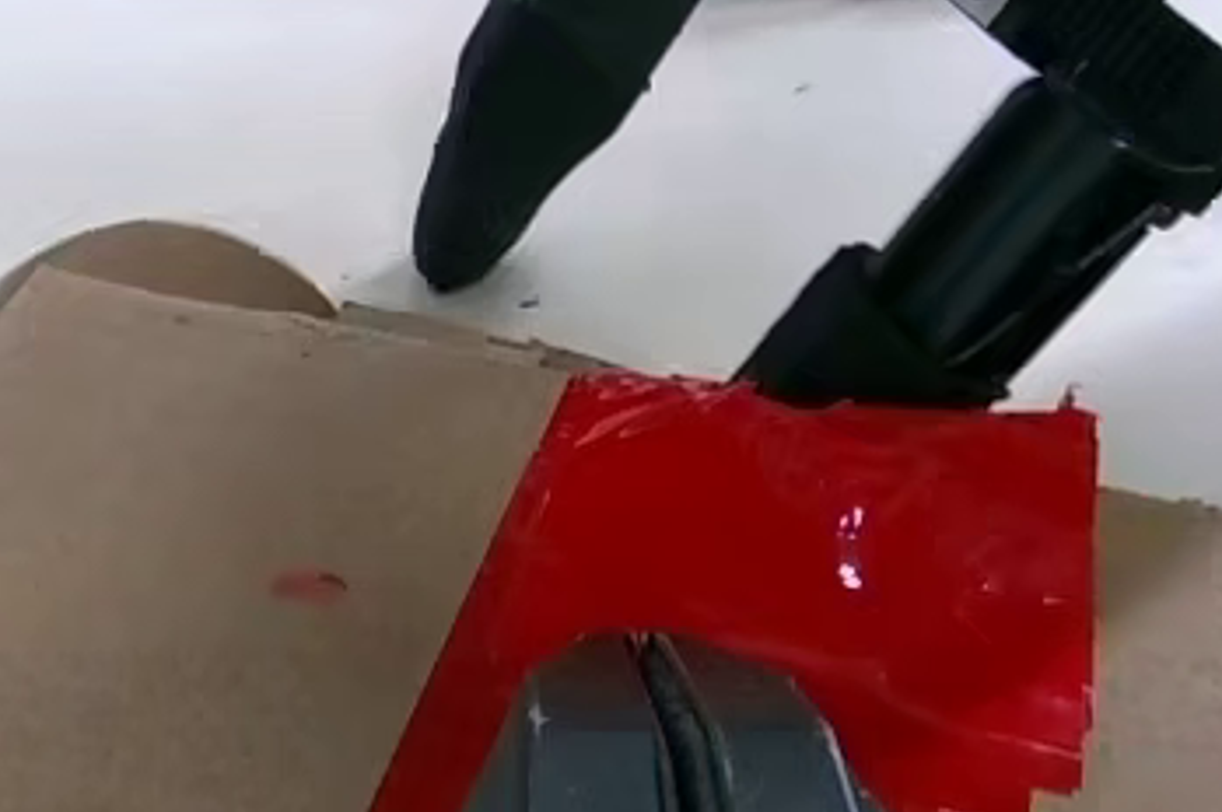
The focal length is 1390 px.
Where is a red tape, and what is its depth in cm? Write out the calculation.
Pixel: (821, 593)
Edges: (464, 602), (1089, 655)
Apparent span = sqrt((1089 - 464)^2 + (655 - 602)^2) = 627 px
Actual span: about 5.1 cm
Distance from the camera = focal length * actual span / apparent span = 1390 * 5.1 / 627 = 11.3 cm
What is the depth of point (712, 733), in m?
0.08
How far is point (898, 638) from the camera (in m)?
0.12
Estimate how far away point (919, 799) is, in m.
0.10
